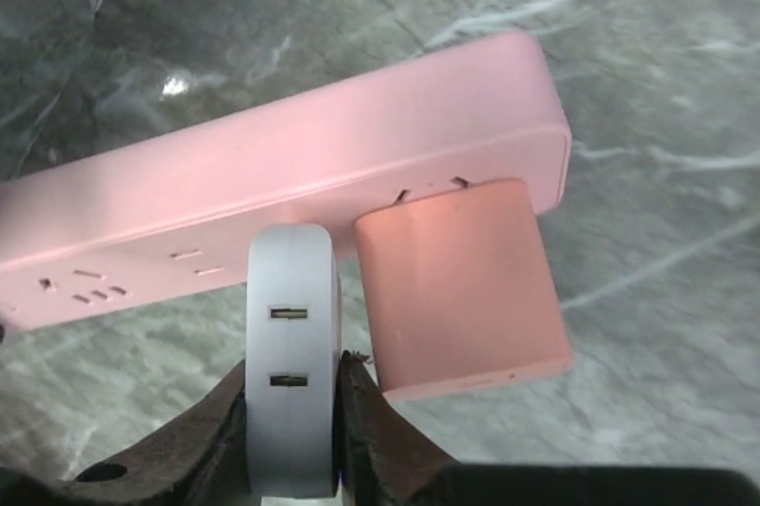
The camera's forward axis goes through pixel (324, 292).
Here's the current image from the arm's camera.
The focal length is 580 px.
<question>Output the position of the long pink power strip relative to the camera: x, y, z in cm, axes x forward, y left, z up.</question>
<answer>(13.3, 3.9, 1.6)</answer>
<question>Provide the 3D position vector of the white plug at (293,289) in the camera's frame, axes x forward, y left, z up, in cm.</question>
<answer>(11.4, 0.6, 0.1)</answer>
